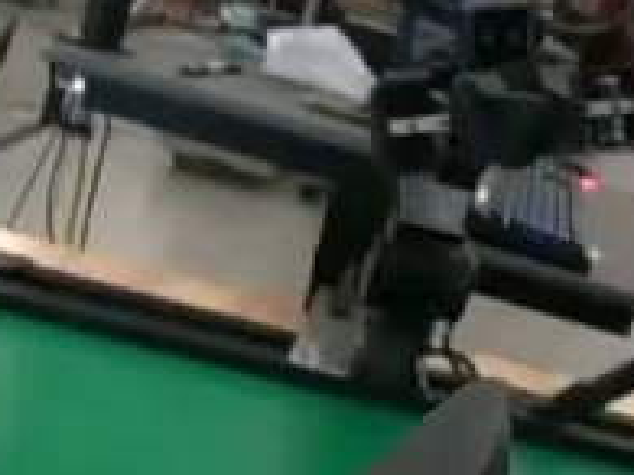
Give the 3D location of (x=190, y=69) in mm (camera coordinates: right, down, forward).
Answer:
(-136, -189, 1244)

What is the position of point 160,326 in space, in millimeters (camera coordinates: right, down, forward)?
(-123, 74, 912)

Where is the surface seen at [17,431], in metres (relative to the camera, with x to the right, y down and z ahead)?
(-0.190, 0.127, 0.740)

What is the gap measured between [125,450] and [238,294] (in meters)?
0.27

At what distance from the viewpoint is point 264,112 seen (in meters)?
1.18

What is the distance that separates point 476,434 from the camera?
90mm

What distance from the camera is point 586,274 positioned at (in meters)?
1.14

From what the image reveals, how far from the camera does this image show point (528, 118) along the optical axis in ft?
2.10

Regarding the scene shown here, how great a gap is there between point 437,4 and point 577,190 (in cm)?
42.1

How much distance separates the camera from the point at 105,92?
1.22 metres

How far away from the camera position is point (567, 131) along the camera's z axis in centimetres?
65.6

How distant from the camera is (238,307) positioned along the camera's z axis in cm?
96.6

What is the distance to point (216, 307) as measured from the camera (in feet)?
3.13

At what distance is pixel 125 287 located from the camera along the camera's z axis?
95.2 centimetres
